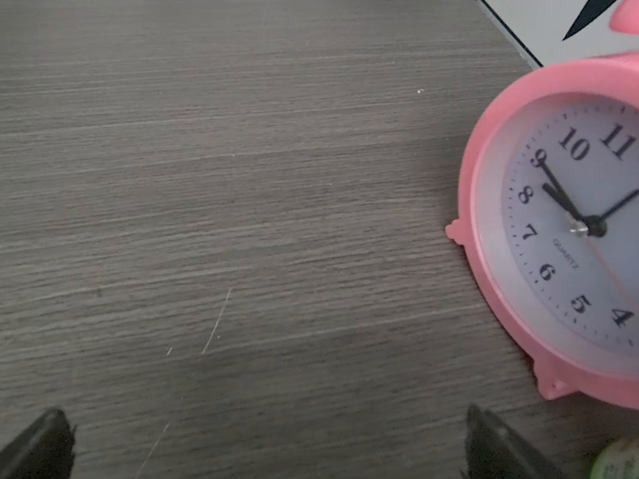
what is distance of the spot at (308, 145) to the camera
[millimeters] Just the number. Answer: 223
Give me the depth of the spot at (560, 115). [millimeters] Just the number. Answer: 142
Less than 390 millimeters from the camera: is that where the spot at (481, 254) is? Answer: yes
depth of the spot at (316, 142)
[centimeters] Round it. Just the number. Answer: 22
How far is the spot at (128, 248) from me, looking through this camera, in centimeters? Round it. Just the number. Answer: 17
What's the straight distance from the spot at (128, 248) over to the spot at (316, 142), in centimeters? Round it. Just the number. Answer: 11
